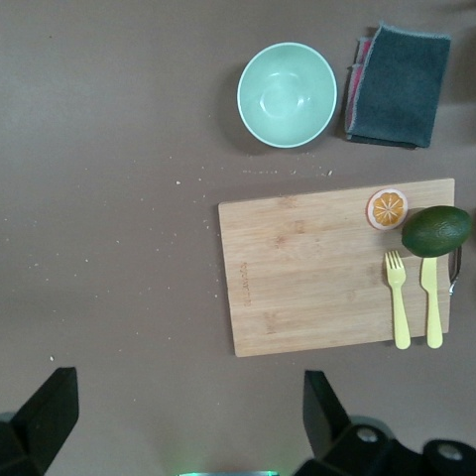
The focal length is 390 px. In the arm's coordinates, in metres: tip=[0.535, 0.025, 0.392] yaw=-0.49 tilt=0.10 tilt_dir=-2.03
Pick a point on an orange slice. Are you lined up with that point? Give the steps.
Orange slice: at (388, 207)
Where the gripper would land: (208, 222)
Offset right in the picture: about 0.250 m
Offset up in the picture: about 0.019 m
Picture right, in the arm's axes = (cos(yaw), sin(yaw)) = (cos(-0.49), sin(-0.49)) = (0.882, -0.471)
Picture up, in the arm's axes = (-sin(yaw), cos(yaw)) = (0.471, 0.882)
Move = offset right * picture right + offset up * picture up = 0.250 * (0.882, -0.471) + 0.019 * (0.471, 0.882) = (0.229, -0.101) m
New position = tip + move = (0.535, 0.025) + (0.229, -0.101) = (0.764, -0.076) m
Length of the move = sqrt(0.229^2 + (-0.101)^2) = 0.250 m
Lined up (within 0.02 m)? 0.250 >= 0.02, so no
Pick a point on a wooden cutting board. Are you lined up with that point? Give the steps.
Wooden cutting board: at (303, 255)
Where the gripper would land: (208, 222)
Offset right in the picture: about 0.135 m
Offset up in the picture: about -0.048 m
Picture right, in the arm's axes = (cos(yaw), sin(yaw)) = (cos(-0.49), sin(-0.49)) = (0.882, -0.471)
Picture up, in the arm's axes = (-sin(yaw), cos(yaw)) = (0.471, 0.882)
Move = offset right * picture right + offset up * picture up = 0.135 * (0.882, -0.471) + (-0.048) * (0.471, 0.882) = (0.096, -0.106) m
New position = tip + move = (0.535, 0.025) + (0.096, -0.106) = (0.631, -0.081) m
Length of the move = sqrt(0.096^2 + (-0.106)^2) = 0.143 m
Lined up (within 0.02 m)? 0.143 >= 0.02, so no
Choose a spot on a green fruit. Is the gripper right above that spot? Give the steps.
Green fruit: at (438, 228)
Where the gripper would land: (208, 222)
Offset right in the picture: about 0.293 m
Offset up in the picture: about -0.001 m
Picture right, in the arm's axes = (cos(yaw), sin(yaw)) = (cos(-0.49), sin(-0.49)) = (0.882, -0.471)
Picture up, in the arm's axes = (-sin(yaw), cos(yaw)) = (0.471, 0.882)
Move = offset right * picture right + offset up * picture up = 0.293 * (0.882, -0.471) + (-0.001) * (0.471, 0.882) = (0.258, -0.139) m
New position = tip + move = (0.535, 0.025) + (0.258, -0.139) = (0.793, -0.114) m
Length of the move = sqrt(0.258^2 + (-0.139)^2) = 0.293 m
Lined up (within 0.02 m)? 0.293 >= 0.02, so no
